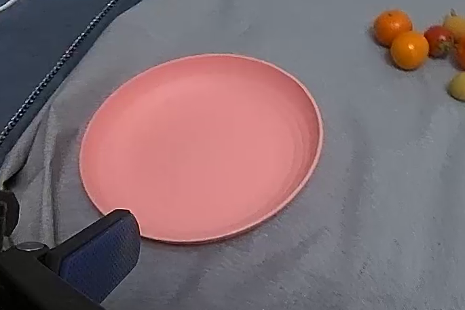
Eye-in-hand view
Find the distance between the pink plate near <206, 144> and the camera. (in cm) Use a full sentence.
The camera sees the pink plate near <206, 144> at a depth of 42.3 cm.
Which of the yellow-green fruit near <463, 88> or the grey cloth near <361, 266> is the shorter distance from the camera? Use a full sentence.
In the depth comparison of the yellow-green fruit near <463, 88> and the grey cloth near <361, 266>, the closer one is the grey cloth.
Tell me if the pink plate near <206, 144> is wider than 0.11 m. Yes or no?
Yes.
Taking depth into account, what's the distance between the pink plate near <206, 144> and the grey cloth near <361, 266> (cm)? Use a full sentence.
The 3D distance between the pink plate near <206, 144> and the grey cloth near <361, 266> comes to 16.7 cm.
